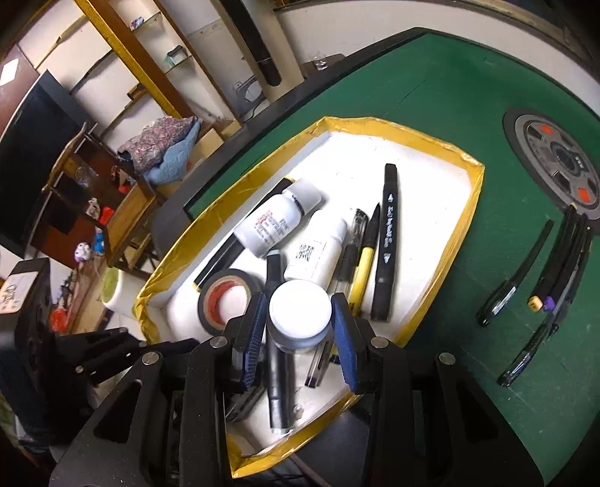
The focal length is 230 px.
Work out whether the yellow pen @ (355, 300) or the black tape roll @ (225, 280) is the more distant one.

The black tape roll

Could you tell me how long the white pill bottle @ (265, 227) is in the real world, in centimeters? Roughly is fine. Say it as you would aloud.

Seven centimetres

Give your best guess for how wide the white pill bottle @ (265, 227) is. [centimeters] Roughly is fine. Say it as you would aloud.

Three centimetres

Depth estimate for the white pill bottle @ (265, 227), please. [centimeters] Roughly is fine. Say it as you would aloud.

Seventeen centimetres

